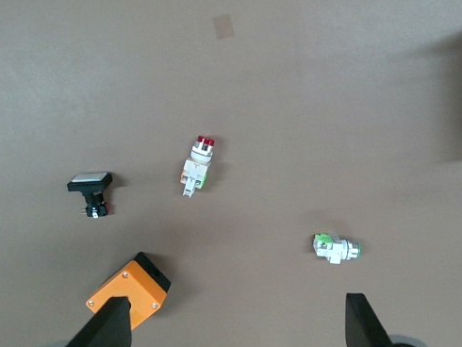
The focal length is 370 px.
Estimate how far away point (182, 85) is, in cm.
50.0
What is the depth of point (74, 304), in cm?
56.0
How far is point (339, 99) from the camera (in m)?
0.51
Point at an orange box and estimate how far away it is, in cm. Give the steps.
Pixel: (140, 281)
Endpoints: (112, 275), (148, 316)
Size in the image = √((148 - 112)² + (316 - 275)²) = 55 px
Actual size ≈ 7.4 cm
Distance = focal length × actual size / size in the image = 370 × 7.4 / 55 = 49.8 cm
